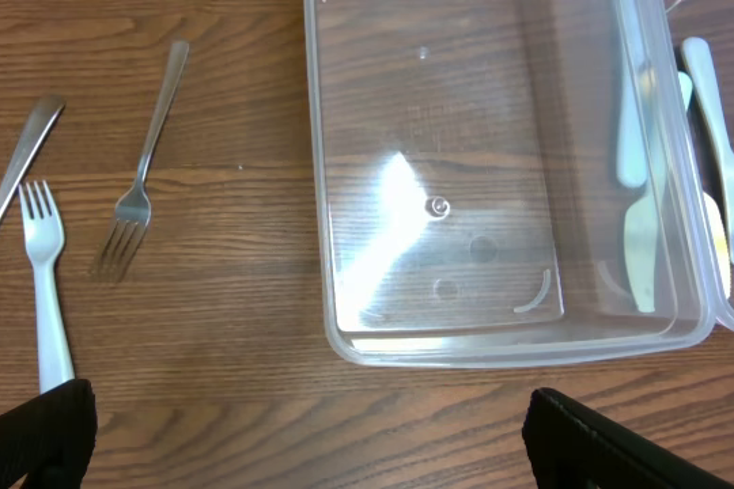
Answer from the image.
How far is the silver handle at x=49, y=106 from where the picture was taken, in inches?
Answer:
approx. 12 inches
What is the two-direction offset between the gripper axis and the silver handle at x=49, y=106, in inches?
Answer:
7 inches left, 1 inch up
How far away does the thin metal utensil at x=128, y=226 sit from the point where this was shot, in inches?
Answer:
approx. 12 inches
left shift needed to align gripper with the thin metal utensil at x=128, y=226? Yes or no?
Answer:
yes
